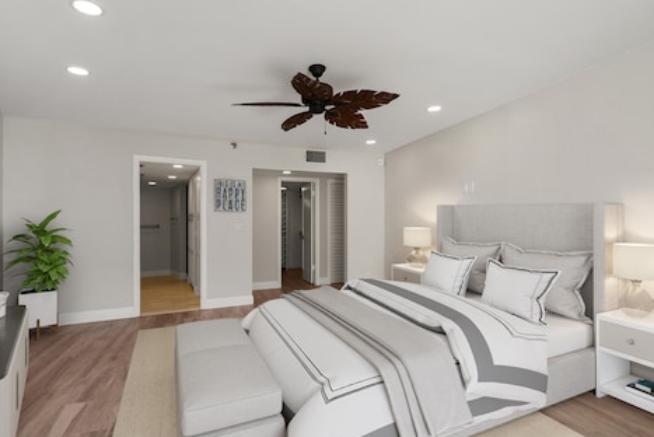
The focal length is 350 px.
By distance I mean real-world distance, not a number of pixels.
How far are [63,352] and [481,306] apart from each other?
152 inches

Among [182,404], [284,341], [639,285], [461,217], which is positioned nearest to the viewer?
[182,404]

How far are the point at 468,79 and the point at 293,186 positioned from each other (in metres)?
5.36

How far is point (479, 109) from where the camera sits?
13.2ft

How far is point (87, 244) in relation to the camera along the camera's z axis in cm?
432

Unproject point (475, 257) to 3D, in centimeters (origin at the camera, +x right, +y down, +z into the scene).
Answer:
(151, 41, 358)

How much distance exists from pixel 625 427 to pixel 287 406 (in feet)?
7.17

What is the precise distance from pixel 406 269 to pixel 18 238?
462cm

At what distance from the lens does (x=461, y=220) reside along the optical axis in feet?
14.3

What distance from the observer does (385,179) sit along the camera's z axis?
6216mm

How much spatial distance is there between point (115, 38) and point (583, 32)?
3195mm

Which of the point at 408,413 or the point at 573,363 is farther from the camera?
the point at 573,363

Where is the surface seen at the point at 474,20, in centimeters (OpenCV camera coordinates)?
(93, -125, 232)

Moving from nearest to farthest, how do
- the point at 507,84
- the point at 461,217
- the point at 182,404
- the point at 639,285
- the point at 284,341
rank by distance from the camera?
the point at 182,404 < the point at 284,341 < the point at 639,285 < the point at 507,84 < the point at 461,217

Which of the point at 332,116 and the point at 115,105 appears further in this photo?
the point at 115,105

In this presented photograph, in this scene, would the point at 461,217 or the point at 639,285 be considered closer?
the point at 639,285

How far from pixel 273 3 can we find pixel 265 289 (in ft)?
17.2

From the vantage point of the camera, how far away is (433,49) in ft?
8.76

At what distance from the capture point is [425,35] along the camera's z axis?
97.6 inches

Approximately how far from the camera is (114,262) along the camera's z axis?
4449 mm

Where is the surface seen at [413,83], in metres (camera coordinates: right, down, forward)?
(0.78, -1.21, 3.25)

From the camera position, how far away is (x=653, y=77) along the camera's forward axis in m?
2.72

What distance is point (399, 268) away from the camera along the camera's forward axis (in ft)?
16.0
